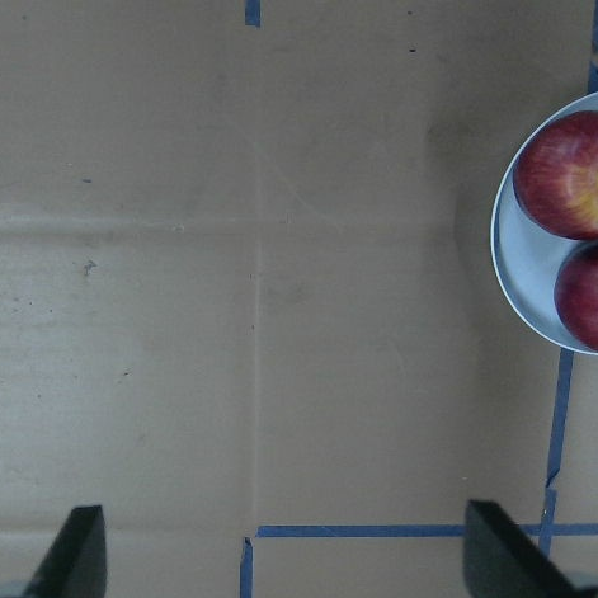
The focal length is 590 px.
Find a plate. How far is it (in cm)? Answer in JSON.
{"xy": [530, 254], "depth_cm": 41.2}
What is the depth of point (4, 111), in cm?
39.8
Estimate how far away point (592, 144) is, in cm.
34.2
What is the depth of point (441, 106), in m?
0.40
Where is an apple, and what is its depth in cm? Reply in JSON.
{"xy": [578, 172], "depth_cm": 34.3}
